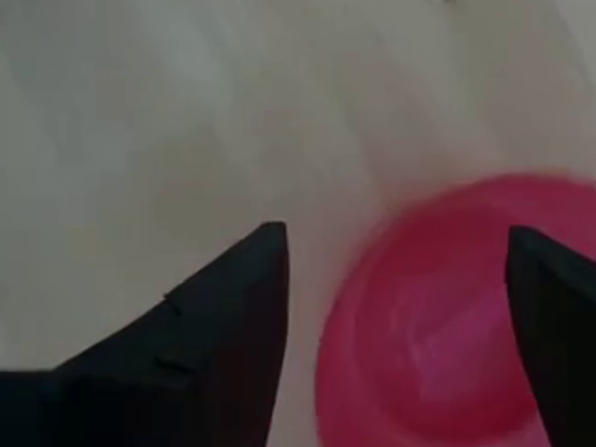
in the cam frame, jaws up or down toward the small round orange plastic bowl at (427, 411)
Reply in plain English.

Down, as the camera sees it.

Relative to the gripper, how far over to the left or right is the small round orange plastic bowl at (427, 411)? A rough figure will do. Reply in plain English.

From here, 2 cm to the right.

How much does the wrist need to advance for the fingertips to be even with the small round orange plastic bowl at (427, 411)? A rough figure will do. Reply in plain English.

Looks like 7 cm.

